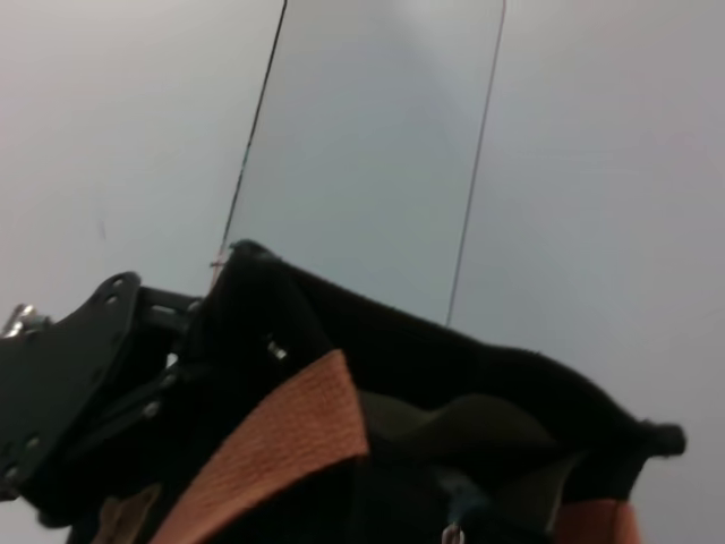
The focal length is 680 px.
[request] Distance between the spot at pixel (207, 42) and the spot at pixel (499, 248) please
In mm, please. No need to be exact.
[reply] 529 millimetres
[request] In this photo, does the spot at pixel (499, 248) lie less than 1500 millimetres from the point the shot was taken from? Answer yes or no.
[reply] yes
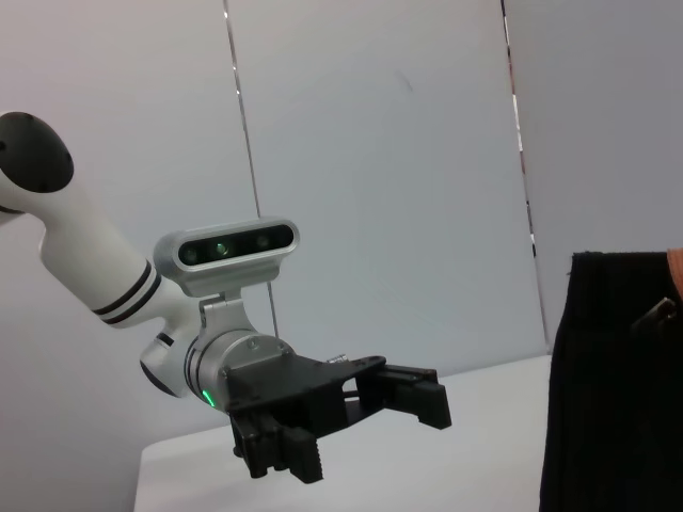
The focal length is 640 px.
[request] Distance between the spot at pixel (215, 190) and the spot at pixel (130, 338) please
In mm, please. No need to be exact.
[reply] 219 millimetres
[request] In this photo, does the spot at pixel (496, 105) lie less than 400 millimetres from the point the shot was taken from? Answer yes or no.
[reply] no
